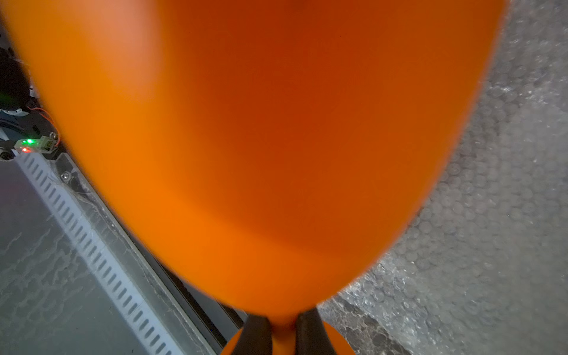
Prompt: So how far away from us is point (130, 318) in this picture in centimetres? Roughly is fine. Number only.
Response: 24

Prompt: Which object, point (134, 247) or point (433, 276), has more distance to the camera?
Response: point (134, 247)

Prompt: What distance separates point (436, 222) from the camera in centimetres? Roughly is fine. Number only.
Response: 19

Prompt: From the camera, how far is point (234, 339) in centimetres? Roughly is fine. Number only.
Response: 6

Prompt: How far is point (490, 108) from me, looking through this camera in centimetres? Roughly is fine. Number only.
Response: 18

Prompt: Need depth of point (143, 338) from the camera. Answer in centimetres. Roughly is fine. Number only.
Response: 24

Prompt: distance from point (433, 276) to point (143, 338) in centimetres? Roughly is fine. Number only.
Response: 32

